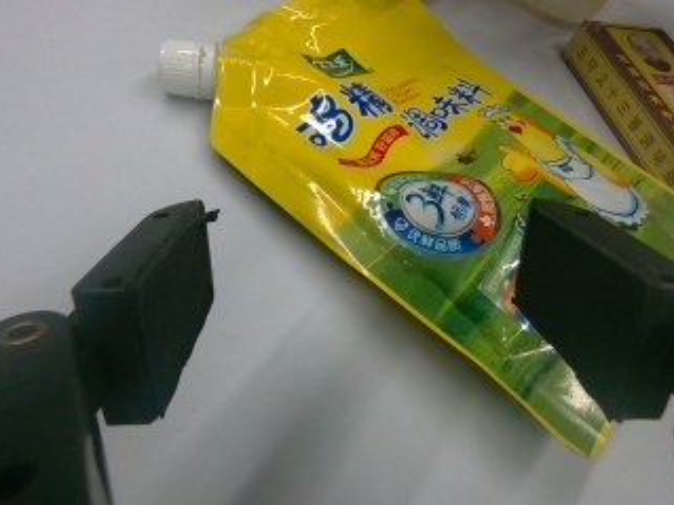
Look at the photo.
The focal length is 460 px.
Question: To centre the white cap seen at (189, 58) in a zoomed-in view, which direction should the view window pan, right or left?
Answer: Left.

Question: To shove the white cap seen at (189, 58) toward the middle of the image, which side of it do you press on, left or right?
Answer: Left.

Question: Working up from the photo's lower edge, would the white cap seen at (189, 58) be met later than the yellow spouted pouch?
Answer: Yes.

